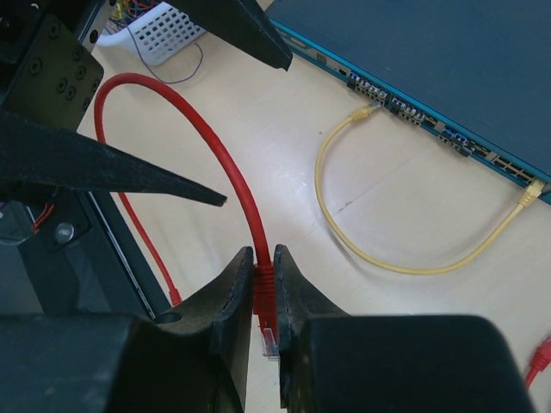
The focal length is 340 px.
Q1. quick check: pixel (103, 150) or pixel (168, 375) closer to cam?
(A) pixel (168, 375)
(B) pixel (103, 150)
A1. A

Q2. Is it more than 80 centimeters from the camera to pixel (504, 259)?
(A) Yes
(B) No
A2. B

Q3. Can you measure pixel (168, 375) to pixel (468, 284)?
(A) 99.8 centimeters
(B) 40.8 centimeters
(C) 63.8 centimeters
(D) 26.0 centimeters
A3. B

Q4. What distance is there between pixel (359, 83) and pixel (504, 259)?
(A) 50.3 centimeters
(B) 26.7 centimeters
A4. B

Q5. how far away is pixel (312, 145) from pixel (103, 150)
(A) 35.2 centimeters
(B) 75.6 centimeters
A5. A

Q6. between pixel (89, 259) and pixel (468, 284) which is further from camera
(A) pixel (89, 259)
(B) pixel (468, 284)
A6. A

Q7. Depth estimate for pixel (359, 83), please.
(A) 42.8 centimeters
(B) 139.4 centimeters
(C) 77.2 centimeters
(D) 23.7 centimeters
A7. A

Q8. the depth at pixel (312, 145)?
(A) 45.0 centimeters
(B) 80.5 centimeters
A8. A

